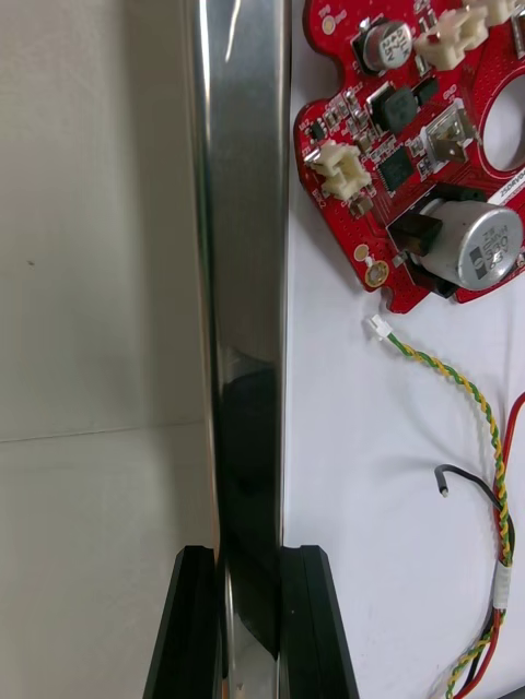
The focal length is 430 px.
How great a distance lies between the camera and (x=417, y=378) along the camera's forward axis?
13.1 centimetres

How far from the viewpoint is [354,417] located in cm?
13.1

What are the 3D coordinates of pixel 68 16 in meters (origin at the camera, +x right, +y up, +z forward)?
(-0.034, 0.060, 0.078)

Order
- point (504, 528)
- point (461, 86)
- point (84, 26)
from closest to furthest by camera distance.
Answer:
1. point (84, 26)
2. point (461, 86)
3. point (504, 528)

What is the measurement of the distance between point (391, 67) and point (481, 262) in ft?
0.156

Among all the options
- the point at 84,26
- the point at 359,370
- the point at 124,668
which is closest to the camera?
the point at 84,26

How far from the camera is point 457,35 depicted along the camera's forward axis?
93 mm

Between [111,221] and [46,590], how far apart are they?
108mm

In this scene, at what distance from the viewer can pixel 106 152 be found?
3.43 inches

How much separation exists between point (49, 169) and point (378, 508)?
5.41 inches

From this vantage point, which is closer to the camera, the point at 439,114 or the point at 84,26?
the point at 84,26

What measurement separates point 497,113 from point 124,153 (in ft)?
0.299

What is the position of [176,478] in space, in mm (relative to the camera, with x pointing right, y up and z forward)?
(-22, -37, 122)

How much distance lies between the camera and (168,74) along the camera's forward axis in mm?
86

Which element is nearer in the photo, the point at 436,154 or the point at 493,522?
the point at 436,154

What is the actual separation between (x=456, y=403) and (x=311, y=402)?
0.051 m

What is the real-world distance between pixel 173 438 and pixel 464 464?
0.102 m

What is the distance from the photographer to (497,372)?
0.138m

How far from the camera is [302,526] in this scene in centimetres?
14.2

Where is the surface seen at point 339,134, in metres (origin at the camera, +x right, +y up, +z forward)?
(0.019, 0.048, 0.097)

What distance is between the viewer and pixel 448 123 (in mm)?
102

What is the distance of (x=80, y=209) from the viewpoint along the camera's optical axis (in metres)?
0.090

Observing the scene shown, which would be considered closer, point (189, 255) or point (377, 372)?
point (189, 255)
